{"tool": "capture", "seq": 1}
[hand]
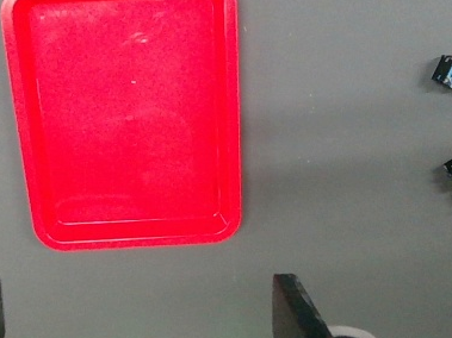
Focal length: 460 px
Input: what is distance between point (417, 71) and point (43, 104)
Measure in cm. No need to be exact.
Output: around 46 centimetres
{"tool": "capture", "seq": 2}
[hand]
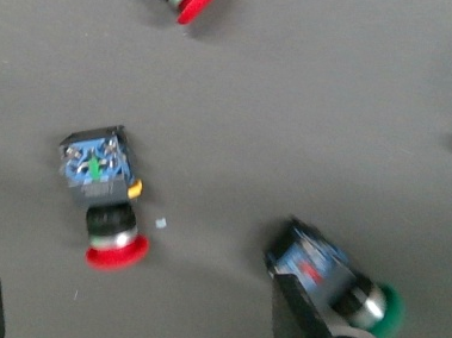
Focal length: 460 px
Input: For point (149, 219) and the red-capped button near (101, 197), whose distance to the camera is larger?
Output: point (149, 219)
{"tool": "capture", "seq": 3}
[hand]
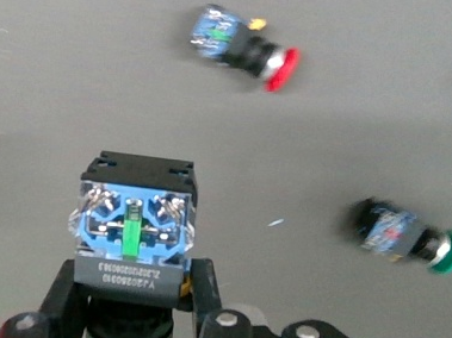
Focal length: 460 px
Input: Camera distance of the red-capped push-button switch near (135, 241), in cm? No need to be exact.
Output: around 14 centimetres
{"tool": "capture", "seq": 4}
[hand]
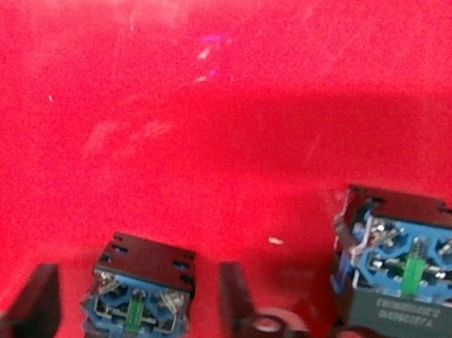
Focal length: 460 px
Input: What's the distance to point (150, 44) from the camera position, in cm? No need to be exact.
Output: around 15 centimetres
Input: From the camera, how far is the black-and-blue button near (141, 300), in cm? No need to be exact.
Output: around 15 centimetres
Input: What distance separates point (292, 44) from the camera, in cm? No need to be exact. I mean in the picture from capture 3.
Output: around 36 centimetres
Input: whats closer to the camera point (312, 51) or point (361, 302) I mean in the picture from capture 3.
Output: point (312, 51)
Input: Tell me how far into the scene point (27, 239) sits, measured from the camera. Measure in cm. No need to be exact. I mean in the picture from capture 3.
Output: around 40 centimetres
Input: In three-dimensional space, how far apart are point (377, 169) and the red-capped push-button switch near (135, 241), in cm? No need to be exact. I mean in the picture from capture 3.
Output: around 31 centimetres
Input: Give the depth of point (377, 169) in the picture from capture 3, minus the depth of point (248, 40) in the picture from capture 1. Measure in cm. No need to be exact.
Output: -14 centimetres
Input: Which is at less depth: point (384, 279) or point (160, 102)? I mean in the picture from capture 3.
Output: point (160, 102)
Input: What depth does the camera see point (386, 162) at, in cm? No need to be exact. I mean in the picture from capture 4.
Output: around 16 centimetres
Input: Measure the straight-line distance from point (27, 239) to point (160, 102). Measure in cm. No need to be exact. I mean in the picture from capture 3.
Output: around 18 centimetres
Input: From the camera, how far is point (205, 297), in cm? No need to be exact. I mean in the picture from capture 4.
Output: around 18 centimetres
